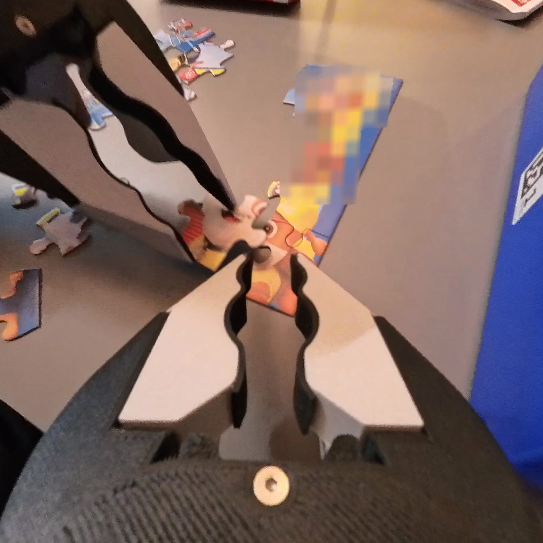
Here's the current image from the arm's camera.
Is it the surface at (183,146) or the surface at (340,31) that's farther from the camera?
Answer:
The surface at (340,31)
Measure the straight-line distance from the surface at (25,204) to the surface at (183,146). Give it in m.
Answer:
Roughly 0.169 m
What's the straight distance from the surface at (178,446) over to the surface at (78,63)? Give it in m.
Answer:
Roughly 0.179 m
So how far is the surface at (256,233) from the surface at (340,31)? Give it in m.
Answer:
Roughly 0.257 m
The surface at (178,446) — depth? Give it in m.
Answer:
Roughly 0.063 m
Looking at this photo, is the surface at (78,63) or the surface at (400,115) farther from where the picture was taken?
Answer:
The surface at (400,115)
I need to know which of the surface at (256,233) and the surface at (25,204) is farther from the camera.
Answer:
The surface at (25,204)
